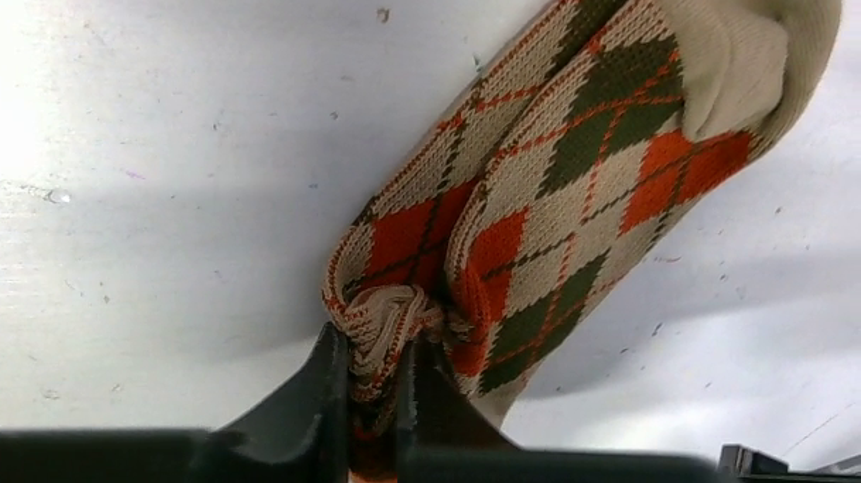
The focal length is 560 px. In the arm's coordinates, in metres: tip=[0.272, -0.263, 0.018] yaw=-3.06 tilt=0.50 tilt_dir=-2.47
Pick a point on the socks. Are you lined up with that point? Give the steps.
Socks: pixel (578, 170)
Going straight down, the gripper lands at: (368, 311)
Gap right in the picture ~ 0.057 m
Gap up in the picture ~ 0.038 m
Picture right, in the arm's axes = (cos(yaw), sin(yaw)) = (cos(-3.06), sin(-3.06)) = (-0.997, -0.082)
Picture up, in the arm's axes = (-sin(yaw), cos(yaw)) = (0.082, -0.997)
Move = gap right * picture right + gap up * picture up = 0.057 * (-0.997, -0.082) + 0.038 * (0.082, -0.997) = (-0.054, -0.043) m
New position = tip + move = (0.272, -0.263) + (-0.054, -0.043) = (0.218, -0.306) m
Distance to move = sqrt((-0.054)**2 + (-0.043)**2) = 0.069 m
Lined up (within 0.02 m)? 0.069 >= 0.02, so no
